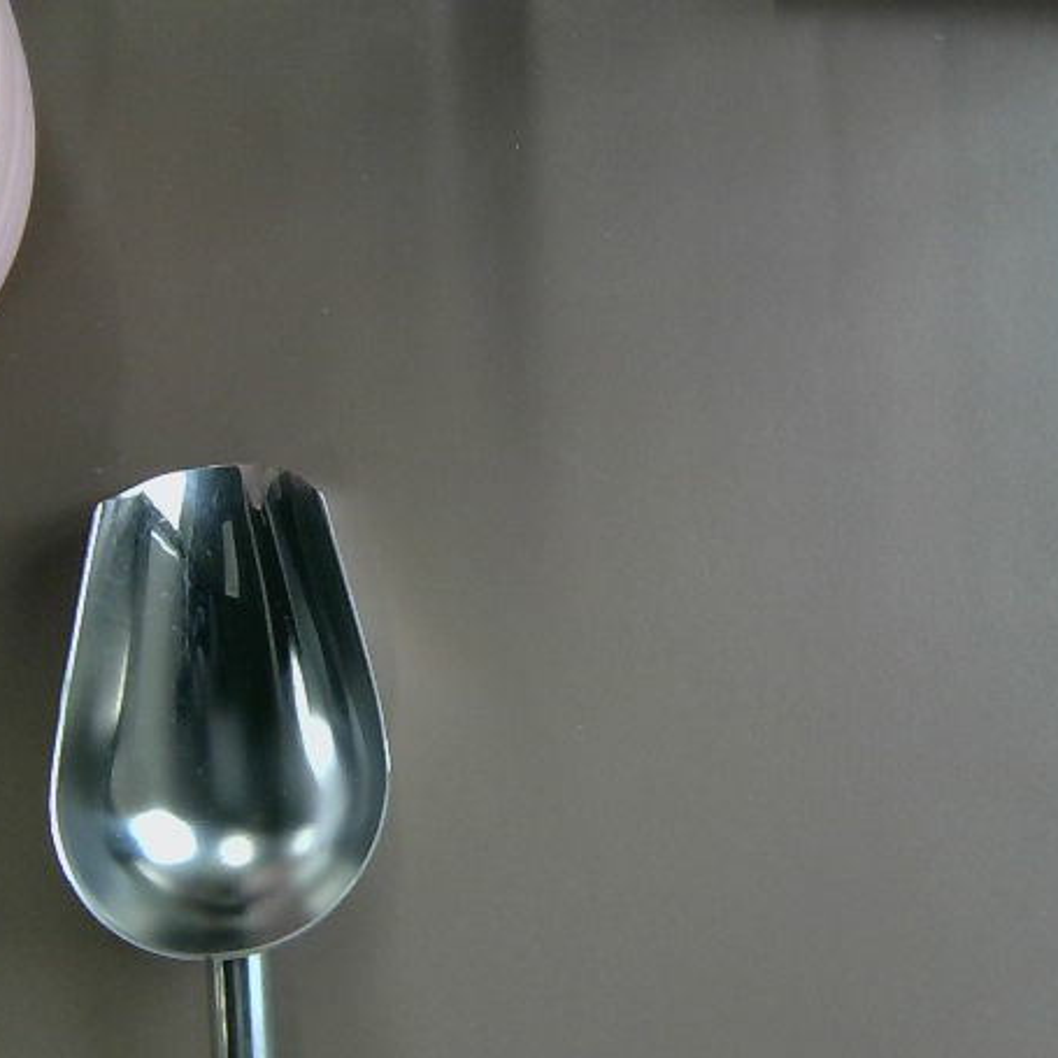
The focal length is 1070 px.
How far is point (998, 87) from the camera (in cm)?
36.4
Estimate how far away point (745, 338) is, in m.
0.359
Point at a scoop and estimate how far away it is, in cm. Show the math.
Location: (219, 768)
Endpoints: (55, 767), (385, 809)
Apparent size = sqrt((385 - 55)^2 + (809 - 767)^2) = 333 px
True size: about 9.6 cm
Distance from the camera = focal length * true size / apparent size = 1070 * 9.6 / 333 = 30.8 cm
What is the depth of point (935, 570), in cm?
36.4
